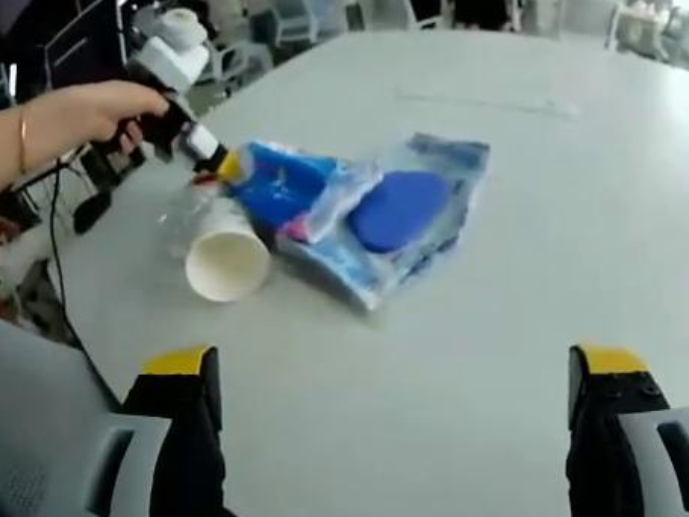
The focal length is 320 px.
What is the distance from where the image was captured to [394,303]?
0.779ft

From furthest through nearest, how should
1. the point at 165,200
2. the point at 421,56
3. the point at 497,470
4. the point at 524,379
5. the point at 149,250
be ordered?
the point at 421,56, the point at 165,200, the point at 149,250, the point at 524,379, the point at 497,470

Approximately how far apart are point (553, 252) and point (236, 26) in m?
3.974

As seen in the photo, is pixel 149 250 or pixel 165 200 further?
pixel 165 200

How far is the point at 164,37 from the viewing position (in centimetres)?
19.9

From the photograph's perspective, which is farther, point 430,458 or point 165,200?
point 165,200

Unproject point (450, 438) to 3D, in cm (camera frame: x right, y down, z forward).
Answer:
(5.8, 11.2, 16.5)

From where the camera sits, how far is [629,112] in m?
0.329

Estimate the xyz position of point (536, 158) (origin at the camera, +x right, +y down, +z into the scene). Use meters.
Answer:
(0.218, -0.110, 0.305)

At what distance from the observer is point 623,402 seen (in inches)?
2.19

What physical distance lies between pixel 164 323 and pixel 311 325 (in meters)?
0.152

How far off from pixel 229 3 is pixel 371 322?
4.633 meters

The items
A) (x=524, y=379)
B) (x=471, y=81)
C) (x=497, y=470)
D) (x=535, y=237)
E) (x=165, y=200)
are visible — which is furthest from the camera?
(x=471, y=81)

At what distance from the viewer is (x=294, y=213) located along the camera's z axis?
26.6 cm

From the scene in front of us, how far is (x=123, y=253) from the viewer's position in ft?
1.180

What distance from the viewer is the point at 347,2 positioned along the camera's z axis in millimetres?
2567

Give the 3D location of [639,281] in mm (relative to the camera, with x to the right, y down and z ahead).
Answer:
(238, 31, 180)

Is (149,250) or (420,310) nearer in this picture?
(420,310)

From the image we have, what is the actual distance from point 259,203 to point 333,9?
9.664 ft

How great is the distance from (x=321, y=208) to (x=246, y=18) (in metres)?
3.686

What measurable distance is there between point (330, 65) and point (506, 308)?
0.713 m

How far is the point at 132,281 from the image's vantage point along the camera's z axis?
320mm

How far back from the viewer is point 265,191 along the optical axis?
0.295m
